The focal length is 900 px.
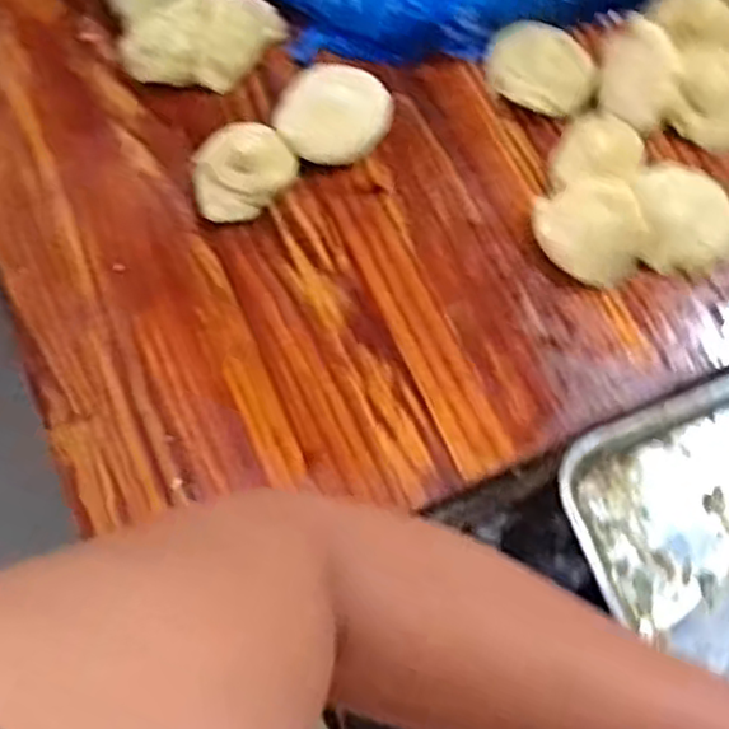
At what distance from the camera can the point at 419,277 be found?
69.3 cm

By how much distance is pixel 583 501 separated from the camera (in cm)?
63.4

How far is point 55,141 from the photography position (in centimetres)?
75.0

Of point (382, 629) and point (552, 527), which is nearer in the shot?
point (382, 629)

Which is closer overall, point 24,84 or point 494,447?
point 494,447

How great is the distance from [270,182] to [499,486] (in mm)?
288

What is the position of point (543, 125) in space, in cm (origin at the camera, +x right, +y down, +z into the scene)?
(14.6, -19.5, 72.2)

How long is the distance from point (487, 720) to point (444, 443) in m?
0.317

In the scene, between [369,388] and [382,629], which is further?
[369,388]

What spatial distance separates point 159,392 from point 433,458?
0.206 metres

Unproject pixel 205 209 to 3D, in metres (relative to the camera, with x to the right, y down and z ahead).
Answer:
(-0.123, -0.121, 0.705)

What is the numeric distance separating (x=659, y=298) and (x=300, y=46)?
0.361 m

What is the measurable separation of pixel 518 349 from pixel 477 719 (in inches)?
14.47

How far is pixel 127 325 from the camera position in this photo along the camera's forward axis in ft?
2.276

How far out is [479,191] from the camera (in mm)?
707

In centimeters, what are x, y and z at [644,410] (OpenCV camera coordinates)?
(19.7, 3.2, 62.6)

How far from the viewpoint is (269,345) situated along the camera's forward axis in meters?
0.683

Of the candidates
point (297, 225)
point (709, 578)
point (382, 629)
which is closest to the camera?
point (382, 629)

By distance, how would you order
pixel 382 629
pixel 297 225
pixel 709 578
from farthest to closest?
1. pixel 297 225
2. pixel 709 578
3. pixel 382 629

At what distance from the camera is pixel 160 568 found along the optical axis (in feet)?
0.844

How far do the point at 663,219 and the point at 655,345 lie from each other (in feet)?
0.307

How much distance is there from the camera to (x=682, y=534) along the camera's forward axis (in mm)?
633

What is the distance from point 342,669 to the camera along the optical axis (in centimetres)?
32.3
